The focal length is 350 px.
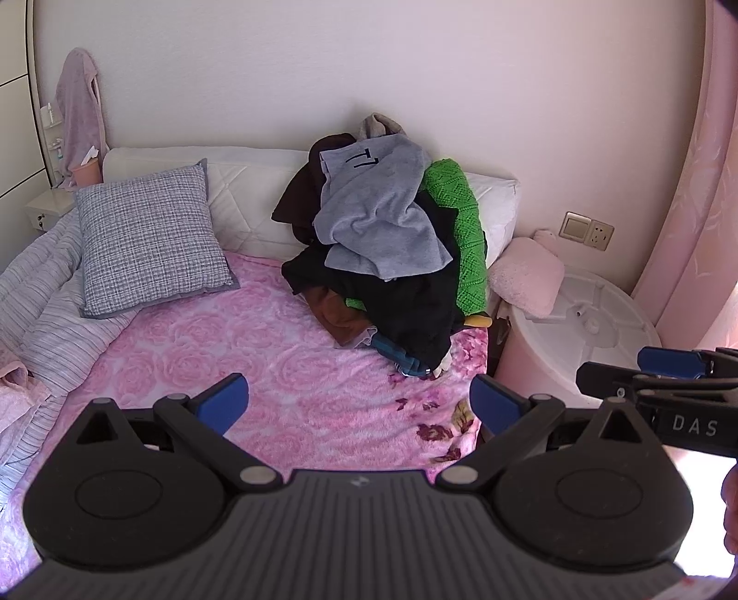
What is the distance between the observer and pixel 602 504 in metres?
0.04

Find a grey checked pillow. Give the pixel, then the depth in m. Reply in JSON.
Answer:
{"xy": [148, 240], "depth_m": 0.724}

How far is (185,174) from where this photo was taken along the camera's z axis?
84.1cm

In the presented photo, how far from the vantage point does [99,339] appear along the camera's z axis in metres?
0.64

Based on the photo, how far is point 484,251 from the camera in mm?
701

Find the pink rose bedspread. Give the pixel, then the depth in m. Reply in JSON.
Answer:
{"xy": [277, 351], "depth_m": 0.721}

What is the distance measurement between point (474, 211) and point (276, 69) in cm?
68.8

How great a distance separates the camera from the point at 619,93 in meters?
0.60

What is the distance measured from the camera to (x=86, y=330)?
61.8 centimetres

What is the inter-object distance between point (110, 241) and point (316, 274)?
520mm

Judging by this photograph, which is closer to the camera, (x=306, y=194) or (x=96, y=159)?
(x=306, y=194)

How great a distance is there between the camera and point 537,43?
60.9 cm

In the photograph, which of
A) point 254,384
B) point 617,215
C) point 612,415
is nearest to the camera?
point 612,415

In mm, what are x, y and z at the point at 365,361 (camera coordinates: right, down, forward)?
(8, 132, 700)

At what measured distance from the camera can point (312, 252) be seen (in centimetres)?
76.3

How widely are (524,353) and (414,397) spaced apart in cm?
28.8

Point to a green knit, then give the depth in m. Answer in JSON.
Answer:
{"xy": [461, 226], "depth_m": 0.663}

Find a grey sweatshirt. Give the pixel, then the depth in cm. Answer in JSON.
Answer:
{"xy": [383, 217], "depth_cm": 66.6}

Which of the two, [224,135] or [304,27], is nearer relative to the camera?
[304,27]

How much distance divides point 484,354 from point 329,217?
0.44 m

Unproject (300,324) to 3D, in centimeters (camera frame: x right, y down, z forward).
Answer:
(-13.8, 6.5, 77.9)

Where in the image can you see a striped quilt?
(42, 314)
